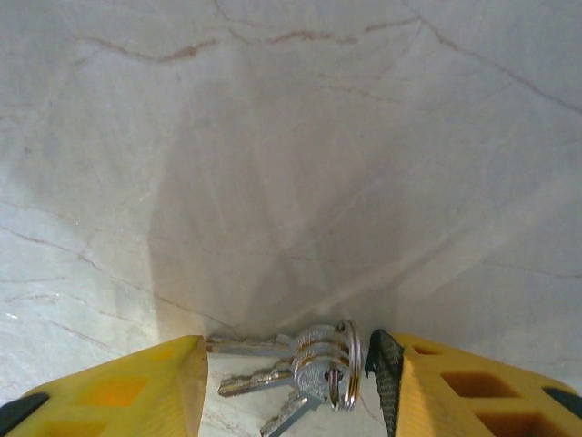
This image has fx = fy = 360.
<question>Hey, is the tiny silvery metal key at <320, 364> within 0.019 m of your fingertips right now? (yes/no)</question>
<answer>yes</answer>
